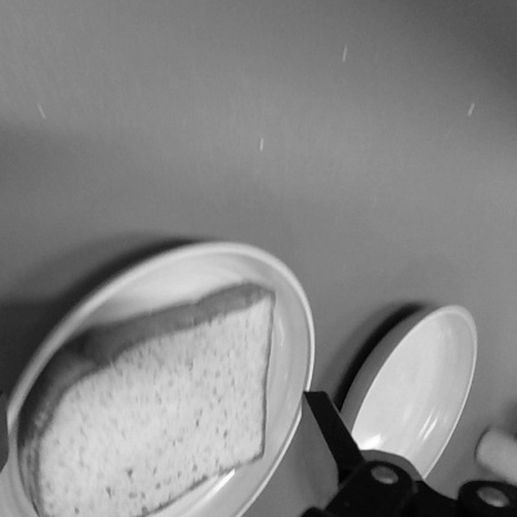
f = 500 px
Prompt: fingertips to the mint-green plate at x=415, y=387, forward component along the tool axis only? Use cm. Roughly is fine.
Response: 30 cm

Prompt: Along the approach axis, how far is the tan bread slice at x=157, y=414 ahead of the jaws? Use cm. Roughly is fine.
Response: 10 cm

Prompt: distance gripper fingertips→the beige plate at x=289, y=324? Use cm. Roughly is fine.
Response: 17 cm

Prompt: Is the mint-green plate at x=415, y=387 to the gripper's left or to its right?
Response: right

